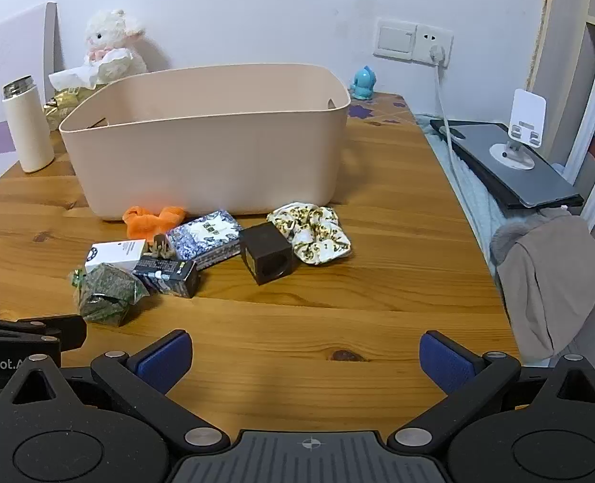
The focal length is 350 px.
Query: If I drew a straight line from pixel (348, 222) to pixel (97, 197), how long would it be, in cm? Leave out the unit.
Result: 26.8
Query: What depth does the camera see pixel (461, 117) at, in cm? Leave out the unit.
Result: 76.6
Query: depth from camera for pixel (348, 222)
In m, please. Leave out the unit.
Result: 0.371
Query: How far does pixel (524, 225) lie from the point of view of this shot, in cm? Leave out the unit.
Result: 47.9
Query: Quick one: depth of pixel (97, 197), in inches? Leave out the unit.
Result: 13.0
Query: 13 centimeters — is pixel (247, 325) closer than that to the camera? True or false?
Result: False
